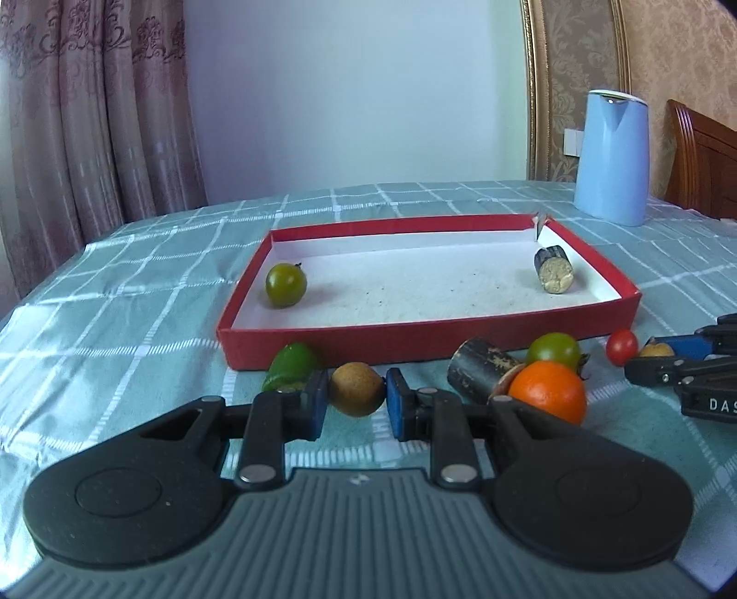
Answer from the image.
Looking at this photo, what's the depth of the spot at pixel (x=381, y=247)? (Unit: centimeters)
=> Depth: 37.2 cm.
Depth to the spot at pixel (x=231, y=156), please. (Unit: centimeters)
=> 117.4 cm or so.
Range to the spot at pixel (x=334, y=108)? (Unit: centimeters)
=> Looks like 105.2 cm.
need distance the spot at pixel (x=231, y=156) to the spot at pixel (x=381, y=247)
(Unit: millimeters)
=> Best guess: 1061 mm.
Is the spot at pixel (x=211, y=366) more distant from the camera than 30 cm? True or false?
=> false
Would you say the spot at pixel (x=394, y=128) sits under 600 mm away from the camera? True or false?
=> false
